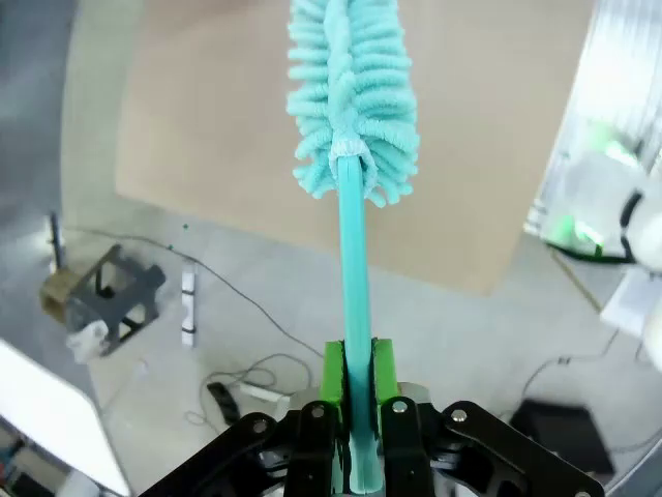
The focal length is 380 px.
Find the distance between the spot at pixel x=122, y=67 and the camera.
Answer: I'd say 1.27 metres.
What's the range from the camera to the spot at pixel x=552, y=396?
Answer: I'd say 1.66 metres.
Determine the distance from the spot at pixel x=38, y=341 to the spot at pixel x=242, y=309.
Answer: 1.85 metres
What distance is there between the spot at pixel x=375, y=93 and the spot at pixel x=640, y=109?
Answer: Roughly 0.65 metres.
